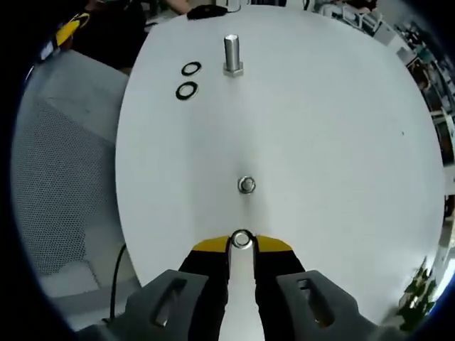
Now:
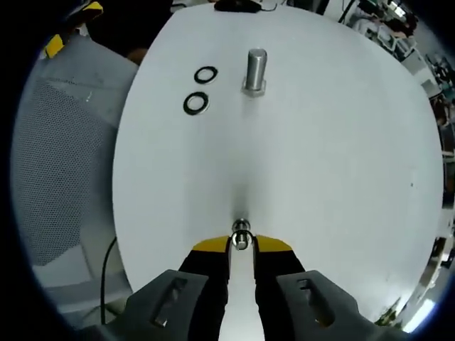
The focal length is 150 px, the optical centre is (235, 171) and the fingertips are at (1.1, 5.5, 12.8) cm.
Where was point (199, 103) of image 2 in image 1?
[189, 90]
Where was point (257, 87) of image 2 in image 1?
[236, 67]
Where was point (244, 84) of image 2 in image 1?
[225, 68]
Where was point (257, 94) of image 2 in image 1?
[237, 74]
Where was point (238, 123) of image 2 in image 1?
[225, 102]
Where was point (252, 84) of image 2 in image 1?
[232, 66]
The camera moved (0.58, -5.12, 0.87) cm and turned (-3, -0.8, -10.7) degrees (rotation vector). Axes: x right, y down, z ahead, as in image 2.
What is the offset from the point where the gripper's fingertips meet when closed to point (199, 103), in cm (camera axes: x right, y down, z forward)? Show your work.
In image 1: (189, 90)
Lens distortion: too large to triangulate
Depth by eye ≈ 17.8 cm
Right of the camera ≈ -4.7 cm
Down from the camera ≈ -8.9 cm
Offset = (right, down, depth) − fingertips = (-4.7, -8.9, 17.8) − (1.1, 5.5, 12.8) = (-5.8, -14.4, 5.0) cm
Between the fingers? no
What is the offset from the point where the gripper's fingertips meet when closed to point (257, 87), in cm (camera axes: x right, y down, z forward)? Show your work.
In image 1: (236, 67)
Lens distortion: too large to triangulate
Depth by eye ≈ 16.1 cm
Right of the camera ≈ 2.7 cm
Down from the camera ≈ -10.1 cm
Offset = (right, down, depth) − fingertips = (2.7, -10.1, 16.1) − (1.1, 5.5, 12.8) = (1.6, -15.6, 3.3) cm
Between the fingers? no
